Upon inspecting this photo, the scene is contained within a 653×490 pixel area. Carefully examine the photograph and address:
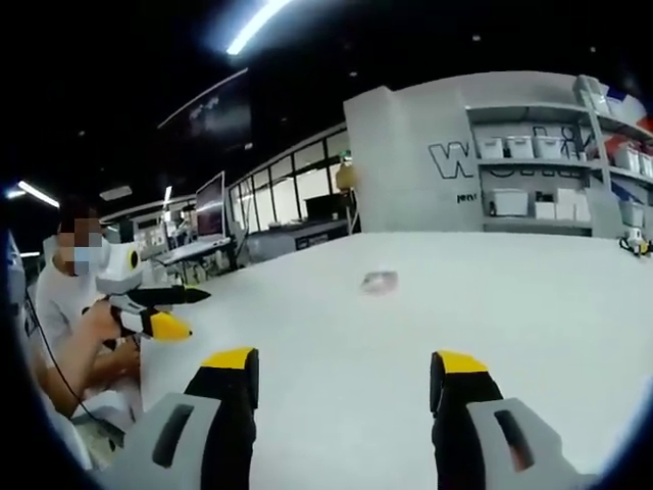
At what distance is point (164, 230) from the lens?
465.0 centimetres

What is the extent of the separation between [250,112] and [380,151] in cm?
238.2

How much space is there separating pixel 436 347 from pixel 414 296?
156 mm

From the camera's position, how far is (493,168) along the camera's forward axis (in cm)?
191.1

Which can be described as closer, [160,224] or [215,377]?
[215,377]

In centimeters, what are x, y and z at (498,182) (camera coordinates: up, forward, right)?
(83.6, 192.1, 187.2)

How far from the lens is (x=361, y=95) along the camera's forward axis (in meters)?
2.502

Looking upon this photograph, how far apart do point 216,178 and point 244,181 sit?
214.81 inches

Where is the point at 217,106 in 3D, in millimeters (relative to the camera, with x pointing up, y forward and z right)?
(569, 589, -472)

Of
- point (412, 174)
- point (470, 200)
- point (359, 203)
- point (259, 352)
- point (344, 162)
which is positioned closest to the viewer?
point (259, 352)

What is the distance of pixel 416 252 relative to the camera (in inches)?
26.89

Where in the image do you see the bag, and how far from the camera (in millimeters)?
(380, 282), 431 millimeters

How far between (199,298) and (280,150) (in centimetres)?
490.4

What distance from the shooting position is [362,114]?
2.591 meters

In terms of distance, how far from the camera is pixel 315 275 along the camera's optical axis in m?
0.600

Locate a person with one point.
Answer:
[65, 297]

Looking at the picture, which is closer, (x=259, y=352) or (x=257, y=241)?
(x=259, y=352)

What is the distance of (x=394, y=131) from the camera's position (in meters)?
2.449

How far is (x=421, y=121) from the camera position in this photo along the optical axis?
2.325 meters
